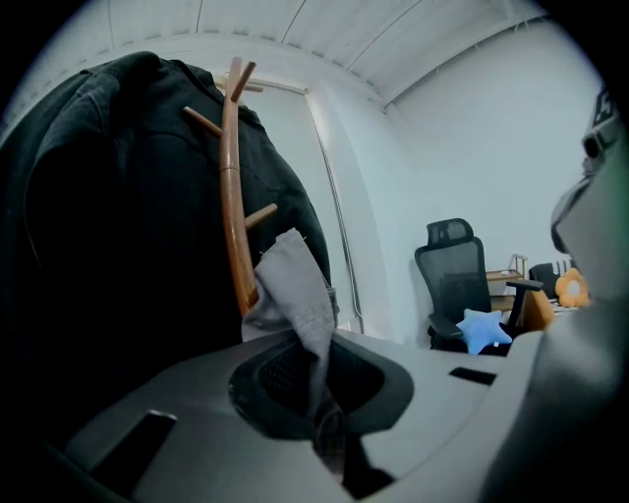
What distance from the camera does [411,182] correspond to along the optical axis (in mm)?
1171

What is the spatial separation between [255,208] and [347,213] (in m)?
0.800

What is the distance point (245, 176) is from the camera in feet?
0.836

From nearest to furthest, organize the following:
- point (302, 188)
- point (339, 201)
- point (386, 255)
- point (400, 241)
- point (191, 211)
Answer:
point (191, 211), point (302, 188), point (386, 255), point (400, 241), point (339, 201)

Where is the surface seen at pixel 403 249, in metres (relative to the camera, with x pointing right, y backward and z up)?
(0.598, -0.899, 0.026)

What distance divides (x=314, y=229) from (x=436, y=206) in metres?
1.646

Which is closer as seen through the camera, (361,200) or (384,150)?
(361,200)

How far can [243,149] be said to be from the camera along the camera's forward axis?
0.850 ft

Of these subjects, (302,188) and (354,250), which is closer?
(302,188)

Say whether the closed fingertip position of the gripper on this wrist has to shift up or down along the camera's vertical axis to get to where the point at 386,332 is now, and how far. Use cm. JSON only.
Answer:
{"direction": "down", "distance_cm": 44.9}

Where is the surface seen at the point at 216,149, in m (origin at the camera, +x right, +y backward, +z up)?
(-0.178, -0.211, 0.190)

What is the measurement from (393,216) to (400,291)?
48.2 centimetres

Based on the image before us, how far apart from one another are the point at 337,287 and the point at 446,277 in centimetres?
73.4

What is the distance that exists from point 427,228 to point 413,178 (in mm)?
710

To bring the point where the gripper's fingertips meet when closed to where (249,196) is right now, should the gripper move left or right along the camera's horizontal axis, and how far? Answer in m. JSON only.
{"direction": "left", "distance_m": 0.127}

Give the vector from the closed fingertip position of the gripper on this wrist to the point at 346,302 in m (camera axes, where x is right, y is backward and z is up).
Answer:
(0.210, -0.833, -0.274)

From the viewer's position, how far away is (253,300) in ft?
0.607

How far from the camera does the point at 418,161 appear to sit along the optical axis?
4.254ft

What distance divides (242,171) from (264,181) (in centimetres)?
7.7

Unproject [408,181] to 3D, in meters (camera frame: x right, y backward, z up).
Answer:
(0.864, -1.140, 0.656)

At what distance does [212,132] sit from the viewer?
180 mm

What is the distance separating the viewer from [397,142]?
1.244 m

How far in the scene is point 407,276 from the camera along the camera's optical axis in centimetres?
89.0

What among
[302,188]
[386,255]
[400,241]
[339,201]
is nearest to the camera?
[302,188]

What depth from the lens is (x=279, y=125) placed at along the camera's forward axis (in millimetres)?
871

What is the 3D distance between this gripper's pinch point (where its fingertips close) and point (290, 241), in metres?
0.068

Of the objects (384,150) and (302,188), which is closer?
(302,188)
